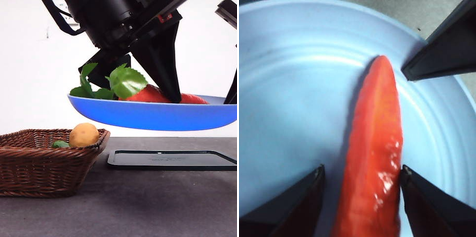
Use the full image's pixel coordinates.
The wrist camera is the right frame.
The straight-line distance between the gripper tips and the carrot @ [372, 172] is 9 mm.
